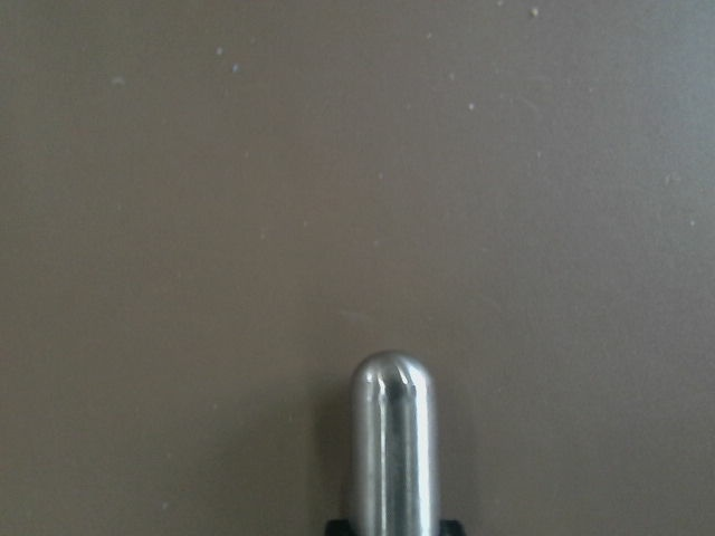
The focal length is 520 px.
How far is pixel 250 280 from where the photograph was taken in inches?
6.21

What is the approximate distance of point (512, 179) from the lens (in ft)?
0.567

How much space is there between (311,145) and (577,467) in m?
0.134

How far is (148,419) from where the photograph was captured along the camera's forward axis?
0.489ft

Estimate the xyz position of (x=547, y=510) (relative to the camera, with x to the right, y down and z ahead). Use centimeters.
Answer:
(6.0, 7.6, 16.5)

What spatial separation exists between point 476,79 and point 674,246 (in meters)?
0.089

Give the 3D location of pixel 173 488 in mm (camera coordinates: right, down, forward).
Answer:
(-53, 62, 148)

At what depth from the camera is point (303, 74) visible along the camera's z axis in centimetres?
16.6

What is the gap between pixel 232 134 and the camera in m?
0.161

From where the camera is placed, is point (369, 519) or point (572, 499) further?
point (572, 499)

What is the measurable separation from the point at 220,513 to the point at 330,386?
1.86 inches

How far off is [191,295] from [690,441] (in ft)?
0.557

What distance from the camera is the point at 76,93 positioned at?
6.14 inches

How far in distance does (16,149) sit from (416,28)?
13.0 cm

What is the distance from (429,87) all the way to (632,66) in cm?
7.5

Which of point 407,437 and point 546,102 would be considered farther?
point 546,102

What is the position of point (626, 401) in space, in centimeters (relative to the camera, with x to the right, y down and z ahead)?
(8.9, 4.3, 17.2)

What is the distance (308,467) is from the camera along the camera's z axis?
15.6 centimetres

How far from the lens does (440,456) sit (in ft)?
0.530

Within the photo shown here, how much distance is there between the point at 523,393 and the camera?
0.167 metres

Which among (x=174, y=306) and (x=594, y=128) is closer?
(x=174, y=306)
